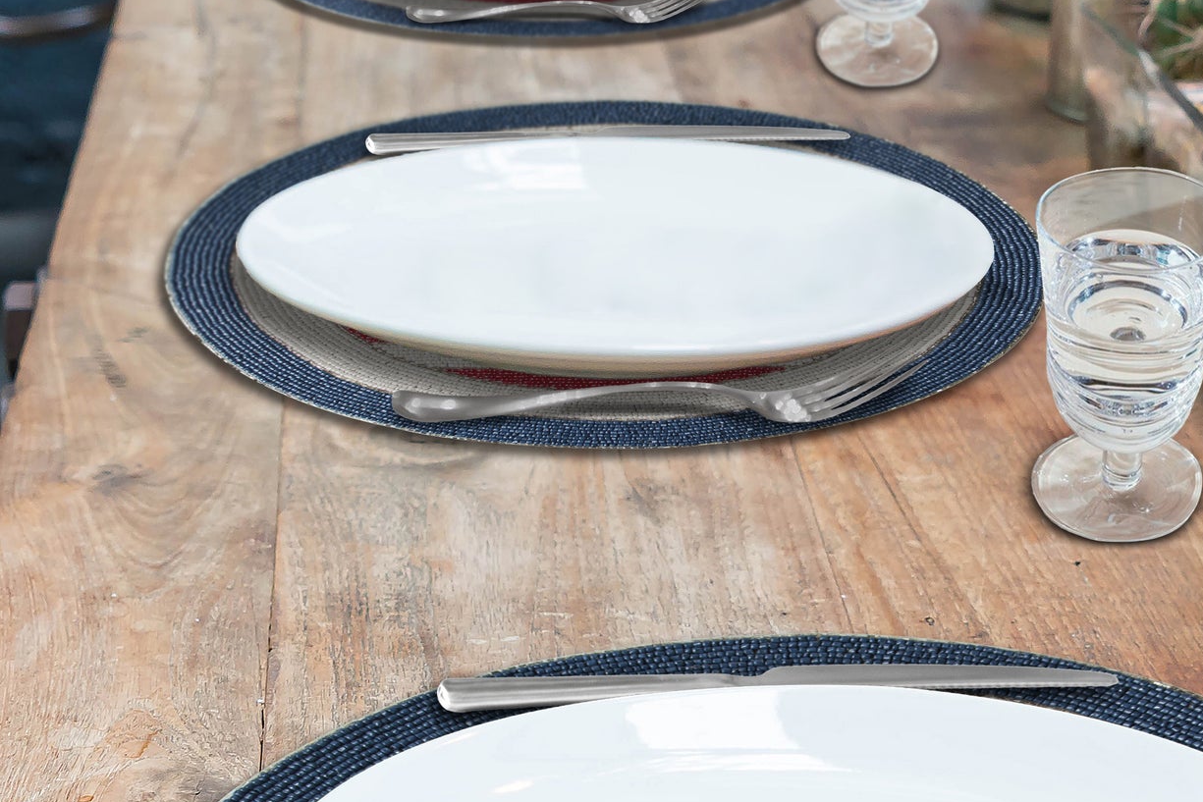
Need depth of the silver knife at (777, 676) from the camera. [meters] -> 0.985 m.
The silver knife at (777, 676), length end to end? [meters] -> 0.208 m.
